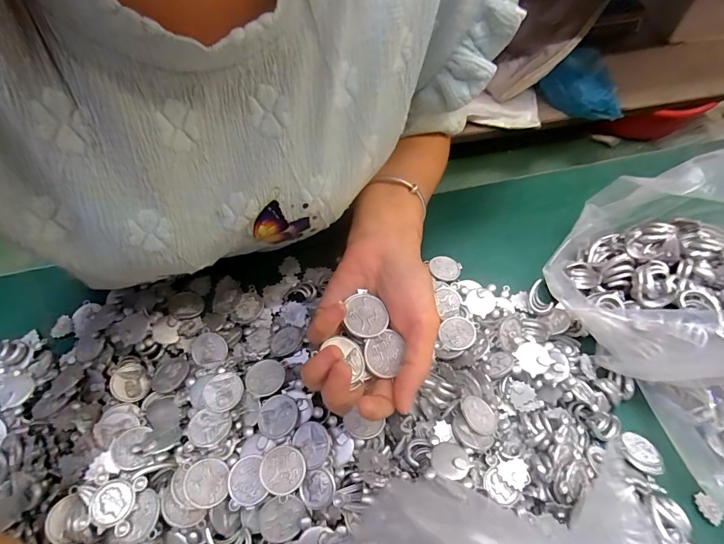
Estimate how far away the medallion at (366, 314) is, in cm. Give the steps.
Opposite edges: (366, 290), (366, 339)
Physical size ≈ 3.1 cm
Size in the image = 339 - 290 = 49 px
Focal length ≈ 400 px
Distance = focal length · physical size / size in the image = 400 · 3.1 / 49 = 25.3 cm
